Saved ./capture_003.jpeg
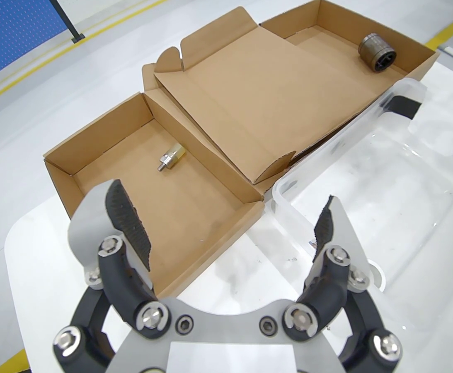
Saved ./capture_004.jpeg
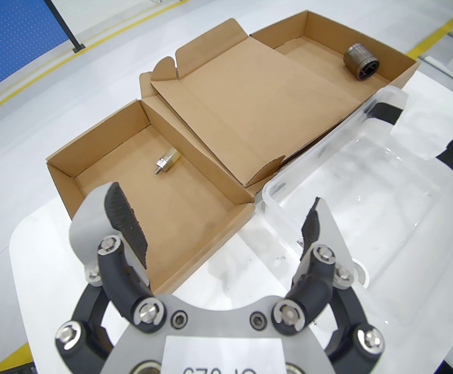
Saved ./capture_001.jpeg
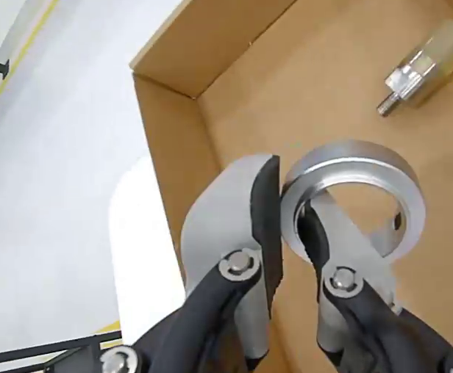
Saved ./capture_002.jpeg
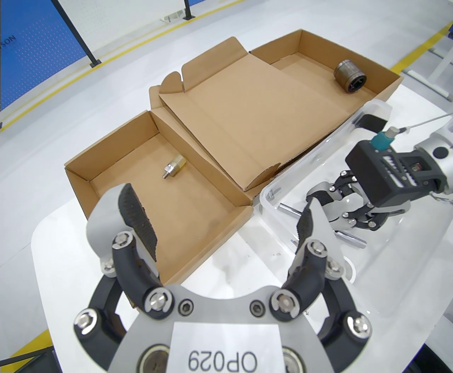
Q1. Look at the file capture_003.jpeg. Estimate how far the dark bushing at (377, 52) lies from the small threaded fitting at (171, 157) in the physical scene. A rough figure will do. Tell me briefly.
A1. About 0.48 m apart.

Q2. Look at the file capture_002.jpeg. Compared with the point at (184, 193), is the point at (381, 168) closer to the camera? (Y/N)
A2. Y.

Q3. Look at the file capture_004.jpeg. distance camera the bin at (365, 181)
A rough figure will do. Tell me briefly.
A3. The bin at (365, 181) sits about 0.33 m away.

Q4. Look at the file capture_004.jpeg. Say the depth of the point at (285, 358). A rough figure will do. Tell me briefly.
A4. About 0.05 m.

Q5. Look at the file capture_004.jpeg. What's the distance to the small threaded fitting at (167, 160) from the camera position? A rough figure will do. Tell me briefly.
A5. I'd say 0.35 m.

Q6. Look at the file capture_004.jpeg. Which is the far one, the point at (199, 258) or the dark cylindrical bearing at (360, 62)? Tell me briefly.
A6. I think the dark cylindrical bearing at (360, 62).

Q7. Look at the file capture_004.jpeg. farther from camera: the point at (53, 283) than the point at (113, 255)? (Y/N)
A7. Y.

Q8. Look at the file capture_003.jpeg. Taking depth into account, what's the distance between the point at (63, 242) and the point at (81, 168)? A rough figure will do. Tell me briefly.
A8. It's about 0.14 m.

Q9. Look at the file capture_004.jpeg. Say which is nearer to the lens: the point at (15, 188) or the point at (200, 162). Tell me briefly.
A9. The point at (200, 162).

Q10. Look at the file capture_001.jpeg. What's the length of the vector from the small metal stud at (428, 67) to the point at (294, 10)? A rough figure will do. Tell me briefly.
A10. Around 0.13 m.

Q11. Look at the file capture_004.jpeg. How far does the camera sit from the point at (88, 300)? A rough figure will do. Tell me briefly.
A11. About 0.07 m.

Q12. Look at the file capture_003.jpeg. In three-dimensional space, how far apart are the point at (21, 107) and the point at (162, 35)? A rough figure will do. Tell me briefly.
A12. Estimated: 1.43 m.

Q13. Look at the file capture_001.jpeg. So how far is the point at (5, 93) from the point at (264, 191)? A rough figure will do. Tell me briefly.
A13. Around 3.58 m, point to point.

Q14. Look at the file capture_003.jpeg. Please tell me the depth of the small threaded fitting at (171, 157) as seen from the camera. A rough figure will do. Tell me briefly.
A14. Looks like 0.35 m.

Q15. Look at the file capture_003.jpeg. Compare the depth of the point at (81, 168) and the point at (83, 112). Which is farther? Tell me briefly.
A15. The point at (83, 112), by depth.

